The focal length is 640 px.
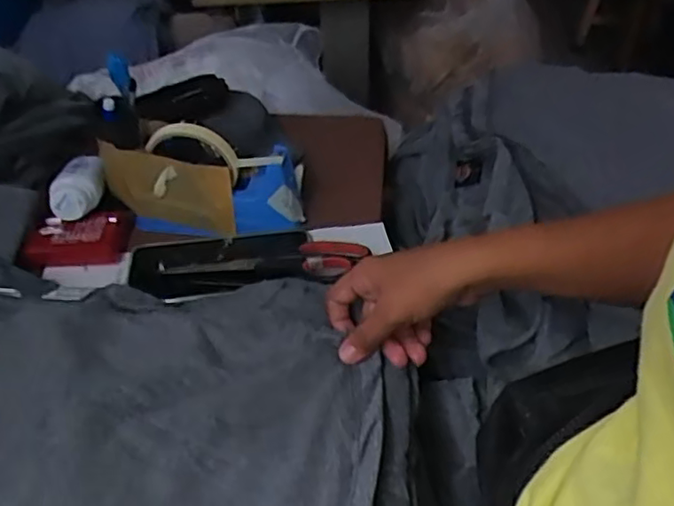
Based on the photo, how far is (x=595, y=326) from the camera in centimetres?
50.4

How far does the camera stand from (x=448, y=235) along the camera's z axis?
2.025 feet

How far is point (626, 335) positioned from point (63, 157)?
0.58 metres

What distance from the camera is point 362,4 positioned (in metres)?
1.36

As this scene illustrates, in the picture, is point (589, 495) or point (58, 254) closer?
point (589, 495)

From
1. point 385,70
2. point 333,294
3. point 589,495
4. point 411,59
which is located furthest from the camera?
point 385,70

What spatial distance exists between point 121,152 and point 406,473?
1.225 feet

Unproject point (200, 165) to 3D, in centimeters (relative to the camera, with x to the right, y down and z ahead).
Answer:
(-12.2, -7.8, 57.2)

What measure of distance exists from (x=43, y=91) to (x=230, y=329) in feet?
1.35

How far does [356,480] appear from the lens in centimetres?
39.4

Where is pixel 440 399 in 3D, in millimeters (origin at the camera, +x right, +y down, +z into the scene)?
(88, 125, 542)

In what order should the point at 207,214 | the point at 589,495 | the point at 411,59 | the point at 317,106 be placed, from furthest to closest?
the point at 411,59 → the point at 317,106 → the point at 207,214 → the point at 589,495

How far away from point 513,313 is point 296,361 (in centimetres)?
18.7

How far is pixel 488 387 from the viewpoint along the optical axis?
538 millimetres

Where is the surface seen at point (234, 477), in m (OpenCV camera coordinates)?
(-0.063, 0.138, 0.393)

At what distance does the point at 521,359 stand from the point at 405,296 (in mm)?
140

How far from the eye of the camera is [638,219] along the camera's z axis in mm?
394

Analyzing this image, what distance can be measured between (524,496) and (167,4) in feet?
6.13

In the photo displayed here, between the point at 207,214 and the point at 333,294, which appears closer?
the point at 333,294

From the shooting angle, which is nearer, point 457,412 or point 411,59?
point 457,412

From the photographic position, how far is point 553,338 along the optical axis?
507mm

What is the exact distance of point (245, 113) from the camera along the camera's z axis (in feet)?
2.29

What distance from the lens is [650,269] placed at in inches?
15.62
